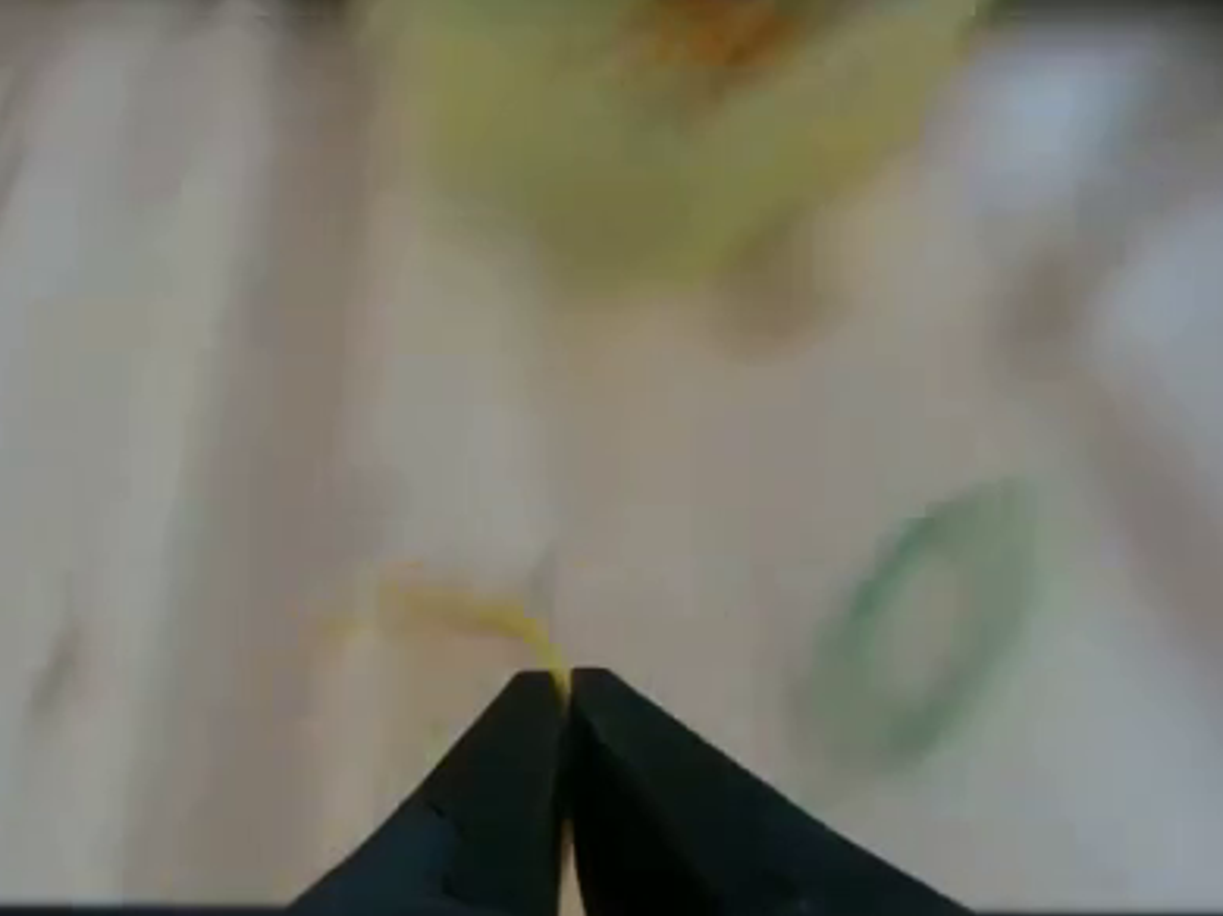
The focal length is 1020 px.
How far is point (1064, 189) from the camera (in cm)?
31.2
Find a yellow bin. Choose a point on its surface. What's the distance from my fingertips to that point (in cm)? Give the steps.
Where the fingertips would meet: at (574, 719), depth ≈ 11.0 cm
Yellow bin: at (644, 105), depth ≈ 25.4 cm
Ahead = object depth - fingertip depth = 25.4 - 11.0 = 14.4 cm
Right of the fingertips ≈ 3.1 cm
Down from the fingertips ≈ -12.9 cm
Distance = √(ahead² + right² + down²) = √(14.4² + 3.1² + (-12.9)²) = 19.6 cm
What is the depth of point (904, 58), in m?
0.297
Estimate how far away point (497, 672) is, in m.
0.205
